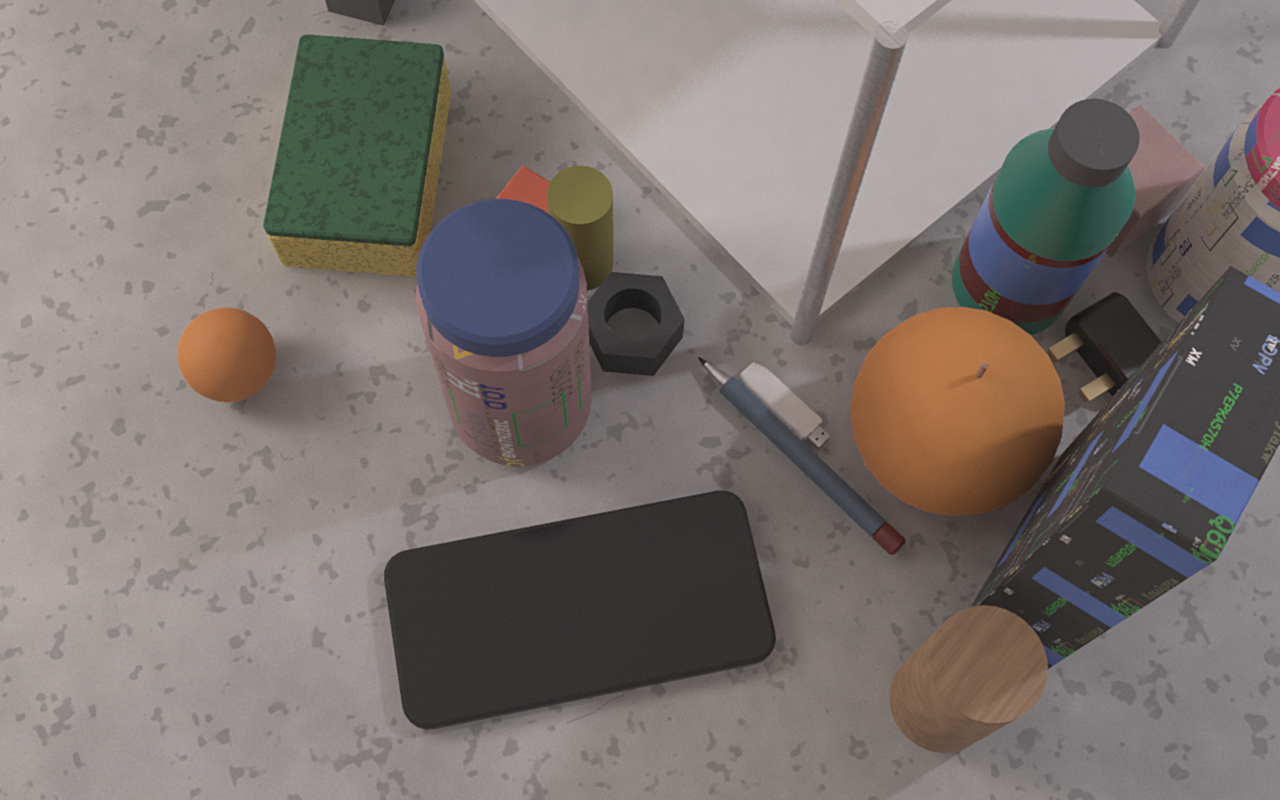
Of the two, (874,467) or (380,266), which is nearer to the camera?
(874,467)

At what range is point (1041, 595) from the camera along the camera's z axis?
1.675 ft

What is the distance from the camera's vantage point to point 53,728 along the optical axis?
564 millimetres

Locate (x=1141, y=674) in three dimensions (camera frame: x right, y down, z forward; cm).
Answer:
(20.3, 11.1, 57.9)

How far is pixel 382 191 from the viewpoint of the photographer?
2.004 ft

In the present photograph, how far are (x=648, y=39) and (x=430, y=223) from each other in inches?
5.43

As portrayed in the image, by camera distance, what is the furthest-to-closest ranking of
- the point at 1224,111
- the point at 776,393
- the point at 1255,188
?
the point at 1224,111 → the point at 776,393 → the point at 1255,188

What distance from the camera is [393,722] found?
0.567 metres

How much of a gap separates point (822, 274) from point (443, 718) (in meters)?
0.229

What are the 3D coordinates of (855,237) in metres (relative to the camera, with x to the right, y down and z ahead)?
(0.096, -0.073, 0.639)

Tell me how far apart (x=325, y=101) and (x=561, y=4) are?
0.420 feet

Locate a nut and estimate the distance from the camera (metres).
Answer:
(637,297), 0.622 metres

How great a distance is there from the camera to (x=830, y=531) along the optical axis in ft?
1.962

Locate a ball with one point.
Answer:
(226, 354)

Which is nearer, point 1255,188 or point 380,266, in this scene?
point 1255,188

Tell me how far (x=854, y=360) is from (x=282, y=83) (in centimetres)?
29.6

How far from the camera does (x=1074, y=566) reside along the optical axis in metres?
0.473

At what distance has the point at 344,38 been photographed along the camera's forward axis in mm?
638

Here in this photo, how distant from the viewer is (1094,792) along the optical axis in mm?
562
